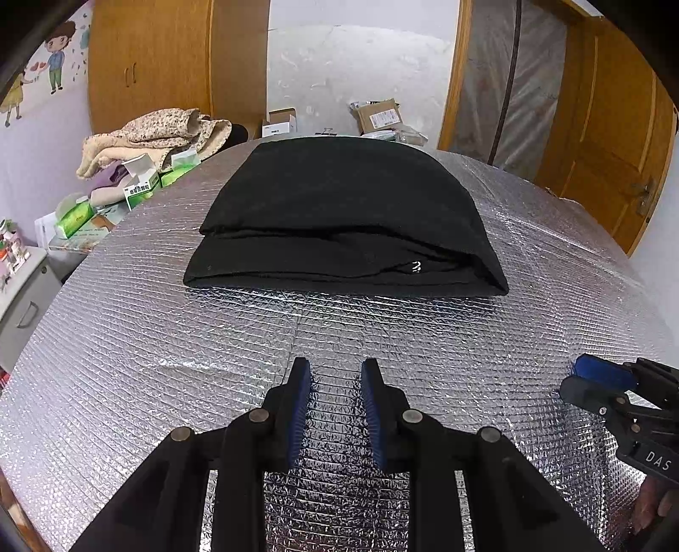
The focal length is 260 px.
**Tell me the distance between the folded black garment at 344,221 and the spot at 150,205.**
around 27 centimetres

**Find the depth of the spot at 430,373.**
around 13 centimetres

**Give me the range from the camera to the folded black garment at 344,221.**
around 16 centimetres

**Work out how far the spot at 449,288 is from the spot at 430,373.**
around 6 centimetres

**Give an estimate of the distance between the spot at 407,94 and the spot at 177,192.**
around 127 centimetres

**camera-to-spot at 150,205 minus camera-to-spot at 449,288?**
around 9 centimetres

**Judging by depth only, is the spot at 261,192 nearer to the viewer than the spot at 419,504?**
no

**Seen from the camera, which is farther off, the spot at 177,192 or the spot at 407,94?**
the spot at 407,94

